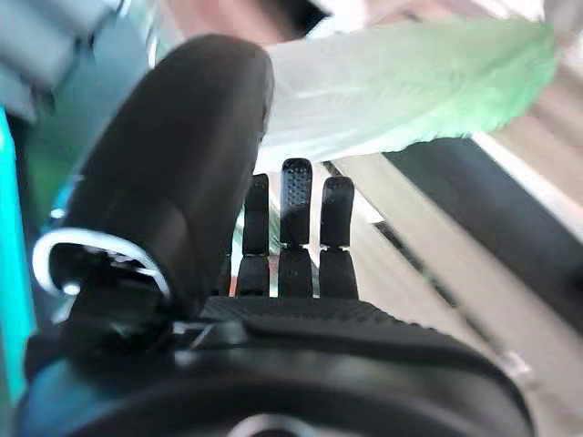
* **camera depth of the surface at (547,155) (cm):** 21.9
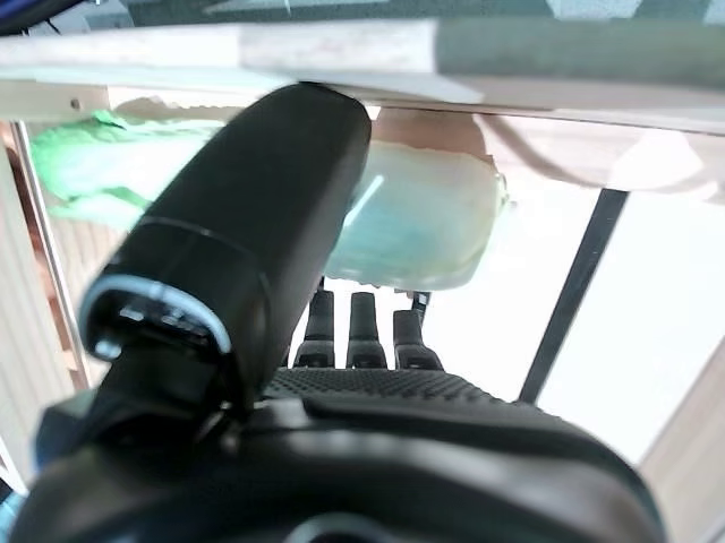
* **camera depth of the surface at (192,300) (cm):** 5.0
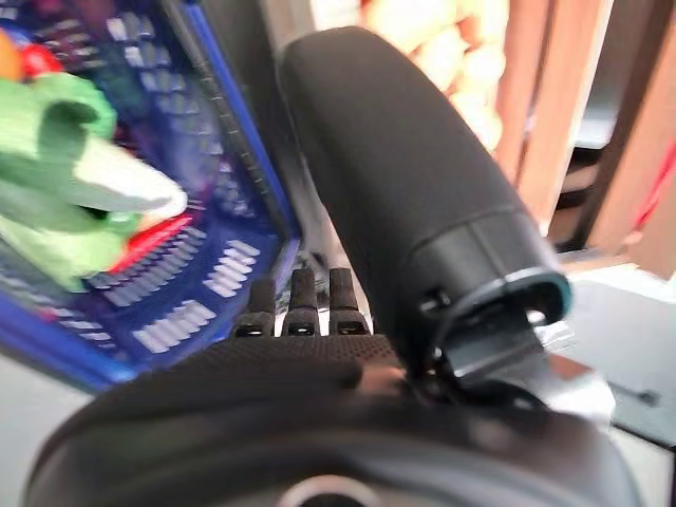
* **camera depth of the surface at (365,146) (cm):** 6.5
